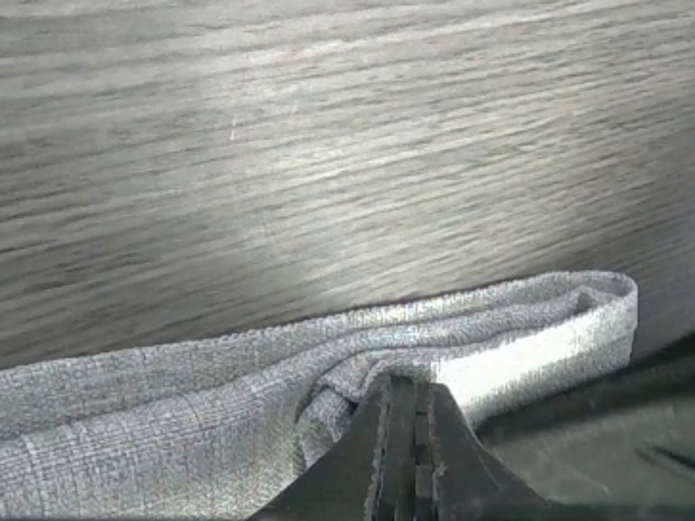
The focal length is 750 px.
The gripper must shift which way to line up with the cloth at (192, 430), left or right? Confirmed: left.
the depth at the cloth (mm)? The cloth sits about 131 mm away.
